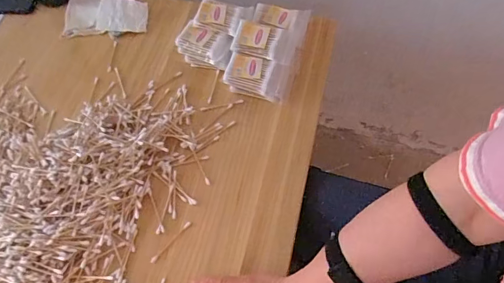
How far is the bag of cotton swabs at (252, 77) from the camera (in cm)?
57.0
